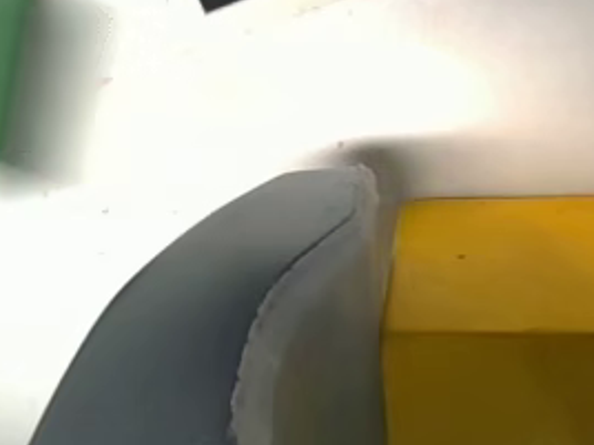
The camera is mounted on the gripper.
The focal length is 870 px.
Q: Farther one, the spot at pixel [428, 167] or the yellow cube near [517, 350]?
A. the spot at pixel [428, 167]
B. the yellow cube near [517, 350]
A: A. the spot at pixel [428, 167]
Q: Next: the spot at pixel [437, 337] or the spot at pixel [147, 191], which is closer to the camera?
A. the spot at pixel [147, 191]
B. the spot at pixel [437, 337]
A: B. the spot at pixel [437, 337]
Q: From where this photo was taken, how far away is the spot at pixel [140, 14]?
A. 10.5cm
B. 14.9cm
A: B. 14.9cm
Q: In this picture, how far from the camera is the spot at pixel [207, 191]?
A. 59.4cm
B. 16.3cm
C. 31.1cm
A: B. 16.3cm
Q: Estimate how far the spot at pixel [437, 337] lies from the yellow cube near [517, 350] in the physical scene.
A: 1.1cm
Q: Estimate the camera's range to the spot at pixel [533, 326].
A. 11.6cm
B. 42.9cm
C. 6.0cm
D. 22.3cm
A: A. 11.6cm
